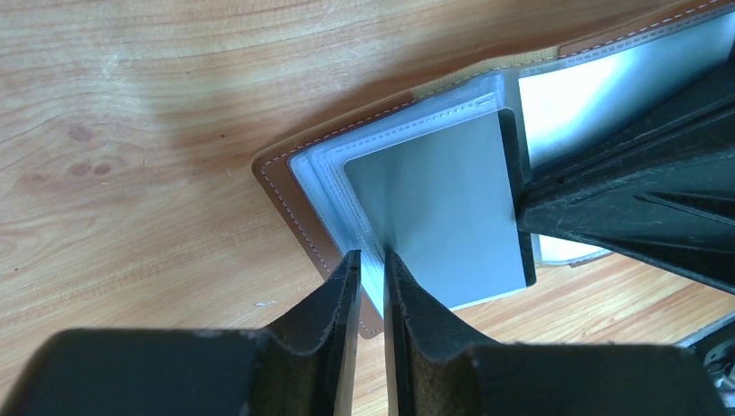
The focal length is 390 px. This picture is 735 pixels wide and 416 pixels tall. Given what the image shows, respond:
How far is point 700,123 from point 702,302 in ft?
0.928

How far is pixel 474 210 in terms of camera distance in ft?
0.463

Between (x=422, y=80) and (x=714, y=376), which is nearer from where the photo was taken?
(x=422, y=80)

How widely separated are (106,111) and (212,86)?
0.096 feet

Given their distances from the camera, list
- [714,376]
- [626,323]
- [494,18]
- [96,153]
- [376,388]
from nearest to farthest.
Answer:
[96,153] < [494,18] < [376,388] < [626,323] < [714,376]

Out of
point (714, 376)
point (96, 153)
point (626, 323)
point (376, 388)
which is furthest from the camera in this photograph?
point (714, 376)

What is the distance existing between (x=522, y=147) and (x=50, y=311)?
6.50 inches

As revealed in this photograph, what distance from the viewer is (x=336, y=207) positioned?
0.138m

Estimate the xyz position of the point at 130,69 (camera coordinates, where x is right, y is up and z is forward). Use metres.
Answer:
(-0.065, 0.038, 0.107)

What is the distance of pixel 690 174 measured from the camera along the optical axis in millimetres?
107

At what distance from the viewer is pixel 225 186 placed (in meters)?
0.131

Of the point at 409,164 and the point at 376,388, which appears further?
the point at 376,388

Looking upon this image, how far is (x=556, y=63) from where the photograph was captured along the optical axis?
11.7cm

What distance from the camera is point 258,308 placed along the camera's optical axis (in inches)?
6.17

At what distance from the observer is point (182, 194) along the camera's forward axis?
0.127 m

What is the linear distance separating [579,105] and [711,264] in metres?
0.066

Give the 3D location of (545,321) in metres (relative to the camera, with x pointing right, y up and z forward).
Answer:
(0.109, -0.069, 0.235)

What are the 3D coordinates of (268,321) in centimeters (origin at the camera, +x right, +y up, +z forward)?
(-4.1, -4.7, 16.1)

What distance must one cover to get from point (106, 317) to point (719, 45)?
0.213m

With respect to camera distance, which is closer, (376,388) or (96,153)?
(96,153)

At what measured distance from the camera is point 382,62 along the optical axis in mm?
131

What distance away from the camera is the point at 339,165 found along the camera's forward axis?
0.425 ft

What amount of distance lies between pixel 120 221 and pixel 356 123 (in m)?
0.082
